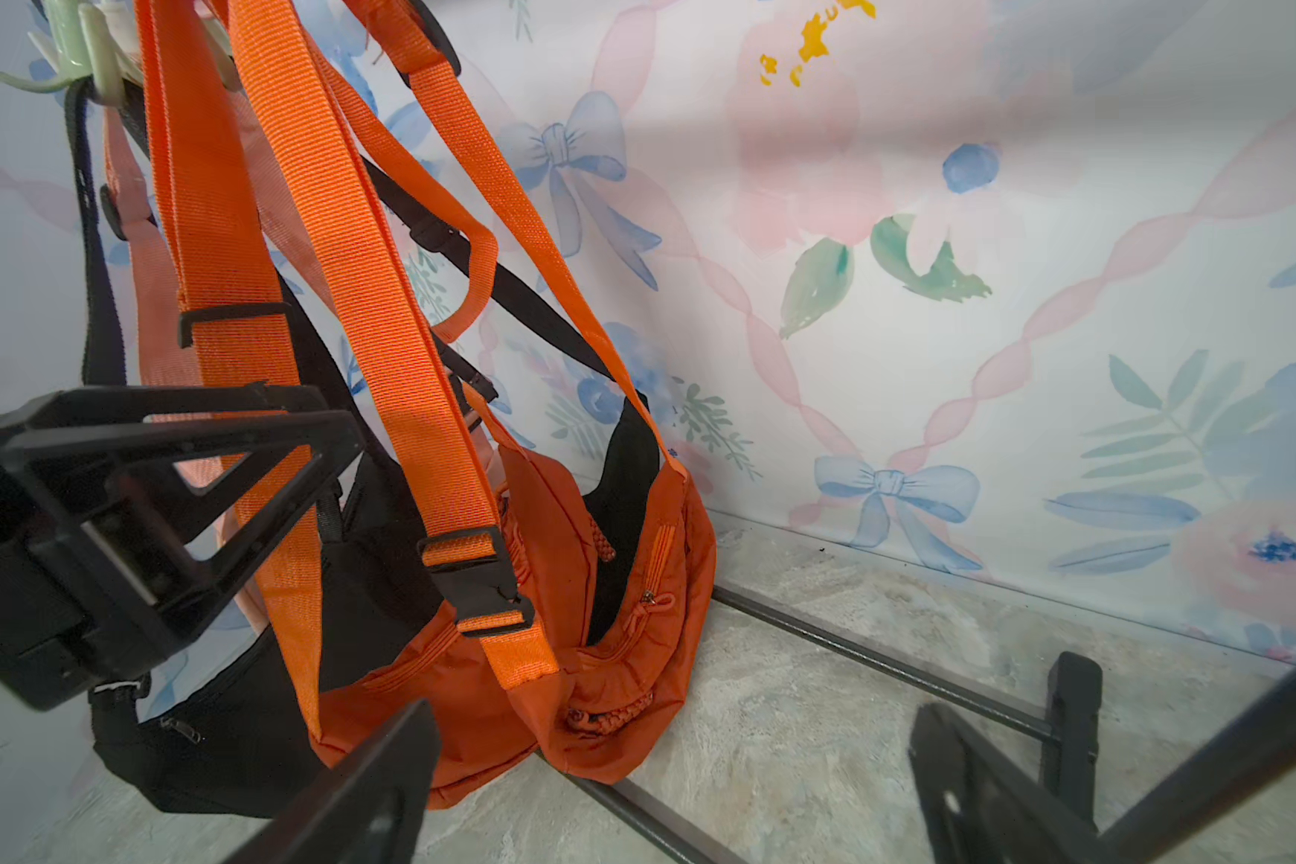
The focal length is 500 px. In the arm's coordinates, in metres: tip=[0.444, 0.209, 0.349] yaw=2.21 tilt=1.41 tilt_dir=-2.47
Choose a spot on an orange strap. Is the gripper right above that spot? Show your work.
Orange strap: at (196, 153)
Where the gripper would land: below the image
Error right in the image ~ -0.198 m
Error up in the image ~ 0.198 m
Image right, in the arm's axes = (cos(yaw), sin(yaw)) = (cos(2.21), sin(2.21)) = (-0.597, 0.803)
Image up, in the arm's axes = (-sin(yaw), cos(yaw)) = (-0.803, -0.597)
Move = error right * image right + error up * image up = -0.198 * (-0.597, 0.803) + 0.198 * (-0.803, -0.597) = (-0.041, -0.277) m
Target = tip + move = (0.444, 0.209) + (-0.041, -0.277) = (0.403, -0.068) m
Length of the move = sqrt((-0.041)**2 + (-0.277)**2) = 0.280 m
Lined up (within 0.02 m)? 0.280 >= 0.02, so no
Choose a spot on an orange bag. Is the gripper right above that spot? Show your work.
Orange bag: at (523, 690)
Where the gripper would land: below the image
Error right in the image ~ -0.133 m
Error up in the image ~ 0.118 m
Image right, in the arm's axes = (cos(yaw), sin(yaw)) = (cos(2.21), sin(2.21)) = (-0.597, 0.803)
Image up, in the arm's axes = (-sin(yaw), cos(yaw)) = (-0.803, -0.597)
Move = error right * image right + error up * image up = -0.133 * (-0.597, 0.803) + 0.118 * (-0.803, -0.597) = (-0.015, -0.177) m
Target = tip + move = (0.444, 0.209) + (-0.015, -0.177) = (0.429, 0.032) m
Length of the move = sqrt((-0.015)**2 + (-0.177)**2) = 0.178 m
Lined up (within 0.02 m)? 0.178 >= 0.02, so no
